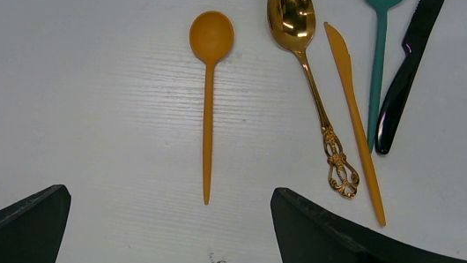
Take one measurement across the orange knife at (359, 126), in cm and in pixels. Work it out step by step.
True size ≈ 17.9 cm
Edges: (333, 27), (385, 222)
Size in pixels = sqrt((385 - 333)^2 + (222 - 27)^2) = 202 px
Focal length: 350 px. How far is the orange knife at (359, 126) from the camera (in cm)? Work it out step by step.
Depth = focal length * true size / size in pixels = 350 * 17.9 / 202 = 31.0 cm
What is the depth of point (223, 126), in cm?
31.8
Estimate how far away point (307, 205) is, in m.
0.117
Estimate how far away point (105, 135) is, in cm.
33.2
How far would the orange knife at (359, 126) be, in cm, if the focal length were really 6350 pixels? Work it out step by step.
Depth = focal length * true size / size in pixels = 6350 * 17.9 / 202 = 562.7 cm
